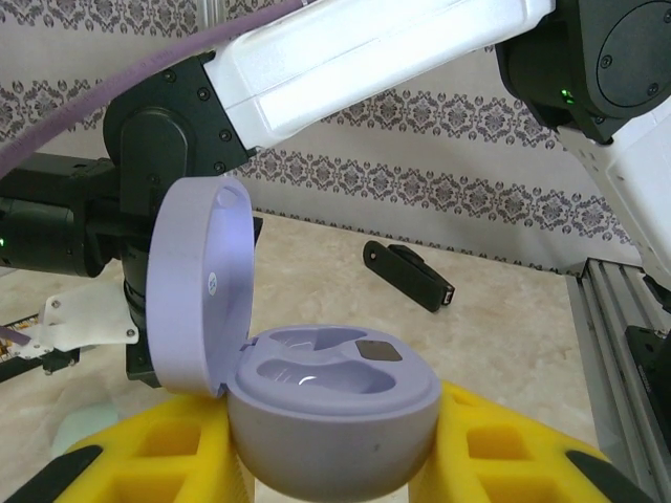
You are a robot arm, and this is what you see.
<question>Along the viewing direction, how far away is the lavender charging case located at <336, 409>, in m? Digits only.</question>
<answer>0.061</answer>
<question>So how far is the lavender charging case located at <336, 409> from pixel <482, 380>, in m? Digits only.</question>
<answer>0.392</answer>
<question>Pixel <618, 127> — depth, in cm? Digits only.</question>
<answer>23.7</answer>
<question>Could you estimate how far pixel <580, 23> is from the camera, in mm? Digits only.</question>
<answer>204</answer>
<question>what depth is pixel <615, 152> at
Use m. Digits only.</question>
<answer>0.255</answer>
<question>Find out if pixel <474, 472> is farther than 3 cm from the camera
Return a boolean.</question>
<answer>true</answer>
